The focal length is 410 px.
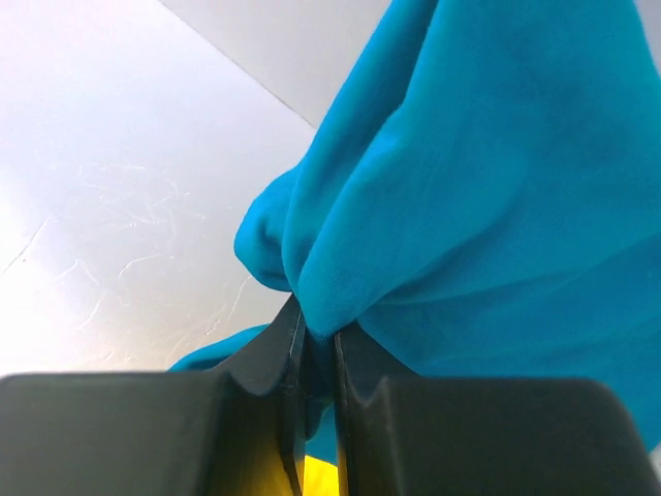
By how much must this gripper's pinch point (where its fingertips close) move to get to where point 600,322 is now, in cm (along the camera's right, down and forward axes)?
(11.0, 1.0, 0.7)

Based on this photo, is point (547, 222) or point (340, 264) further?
point (547, 222)

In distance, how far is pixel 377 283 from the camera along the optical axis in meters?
0.125

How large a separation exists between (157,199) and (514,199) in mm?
384

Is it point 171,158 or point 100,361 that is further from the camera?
point 171,158

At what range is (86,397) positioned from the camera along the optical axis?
3.1 centimetres

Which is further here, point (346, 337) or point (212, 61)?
point (212, 61)

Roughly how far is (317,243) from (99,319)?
37.9 cm

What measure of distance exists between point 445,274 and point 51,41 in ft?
1.450

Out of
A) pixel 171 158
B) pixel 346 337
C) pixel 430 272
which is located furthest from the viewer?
pixel 171 158

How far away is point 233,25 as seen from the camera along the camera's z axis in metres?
0.423

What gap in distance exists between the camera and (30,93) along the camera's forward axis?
37.7 cm

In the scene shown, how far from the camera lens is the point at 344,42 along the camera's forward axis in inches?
14.96

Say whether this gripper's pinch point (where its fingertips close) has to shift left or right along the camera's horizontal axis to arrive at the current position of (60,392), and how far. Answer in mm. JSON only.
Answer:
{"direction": "left", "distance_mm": 19}

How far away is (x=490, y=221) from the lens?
144 millimetres

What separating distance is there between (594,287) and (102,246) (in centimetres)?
41.6

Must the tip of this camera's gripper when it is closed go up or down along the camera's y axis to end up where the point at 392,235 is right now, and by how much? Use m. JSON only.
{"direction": "up", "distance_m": 0.023}

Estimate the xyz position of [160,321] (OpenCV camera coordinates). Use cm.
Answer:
(-17.6, 7.6, 43.8)

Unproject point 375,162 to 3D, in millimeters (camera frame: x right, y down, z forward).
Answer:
(14, -24, 107)

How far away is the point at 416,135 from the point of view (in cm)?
11.0

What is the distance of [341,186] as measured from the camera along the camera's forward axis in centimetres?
11.1

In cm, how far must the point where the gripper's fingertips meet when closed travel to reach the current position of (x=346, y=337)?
5.1

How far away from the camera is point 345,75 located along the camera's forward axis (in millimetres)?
424

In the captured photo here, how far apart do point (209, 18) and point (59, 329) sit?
35.4 centimetres

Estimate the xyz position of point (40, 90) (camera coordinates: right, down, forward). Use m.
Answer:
(-0.268, -0.154, 0.381)

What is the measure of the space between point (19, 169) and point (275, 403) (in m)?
0.427

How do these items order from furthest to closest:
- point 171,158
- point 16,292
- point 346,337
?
point 171,158 > point 16,292 > point 346,337
